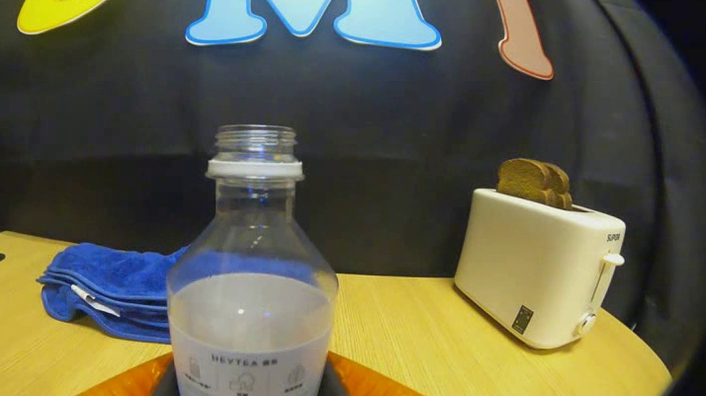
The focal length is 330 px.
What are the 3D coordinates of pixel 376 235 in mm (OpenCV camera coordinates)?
(34, 58, 439)

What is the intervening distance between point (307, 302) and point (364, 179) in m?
0.328

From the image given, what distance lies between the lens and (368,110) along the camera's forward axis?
0.399m

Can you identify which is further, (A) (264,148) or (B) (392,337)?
(B) (392,337)

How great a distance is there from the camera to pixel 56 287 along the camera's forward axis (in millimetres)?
209

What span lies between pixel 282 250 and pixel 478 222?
0.354 m

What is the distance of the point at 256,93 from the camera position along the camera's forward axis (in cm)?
37.3

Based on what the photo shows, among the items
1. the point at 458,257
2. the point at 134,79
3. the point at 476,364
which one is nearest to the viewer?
the point at 476,364

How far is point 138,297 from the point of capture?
8.63 inches

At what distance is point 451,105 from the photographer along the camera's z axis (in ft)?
1.365

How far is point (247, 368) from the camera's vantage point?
0.269ft

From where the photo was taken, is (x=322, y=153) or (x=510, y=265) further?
(x=322, y=153)

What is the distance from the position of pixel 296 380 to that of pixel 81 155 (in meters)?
0.493

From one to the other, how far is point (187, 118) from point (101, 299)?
28.1 centimetres

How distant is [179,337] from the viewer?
0.283 feet

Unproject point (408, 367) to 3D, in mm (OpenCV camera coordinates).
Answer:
(62, 165, 245)

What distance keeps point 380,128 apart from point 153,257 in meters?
0.338

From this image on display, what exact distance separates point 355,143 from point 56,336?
1.383 feet

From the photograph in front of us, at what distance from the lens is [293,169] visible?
4.21 inches

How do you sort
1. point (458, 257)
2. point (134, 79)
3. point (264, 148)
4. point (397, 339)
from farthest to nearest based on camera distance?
point (458, 257)
point (134, 79)
point (397, 339)
point (264, 148)

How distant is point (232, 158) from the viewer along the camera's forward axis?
0.099m

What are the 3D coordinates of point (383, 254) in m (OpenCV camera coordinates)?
(0.046, 0.089, 0.448)

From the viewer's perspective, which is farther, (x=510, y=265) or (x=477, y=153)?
(x=477, y=153)
